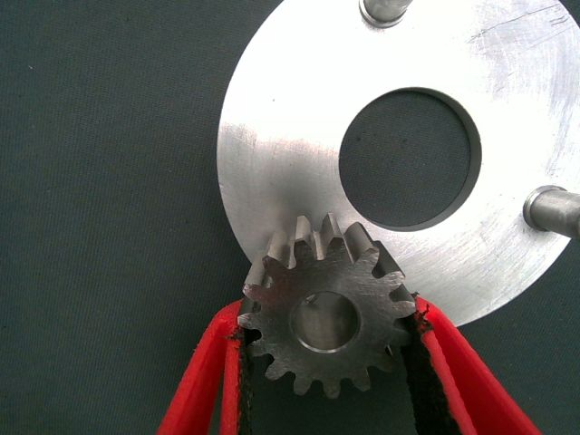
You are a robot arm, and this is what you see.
How far is the planetary gear at (327,314) away from the disc at (272,173)? Straight-line distance, the planetary gear at (327,314) to the disc at (272,173): 6 cm.
What distance is the planetary gear at (327,314) from the camera at? Looking through the camera, the planetary gear at (327,314) is about 9 cm away.
Tell me if the disc at (272,173) is nearer to the camera than 31 cm. Reply YES or NO. YES.
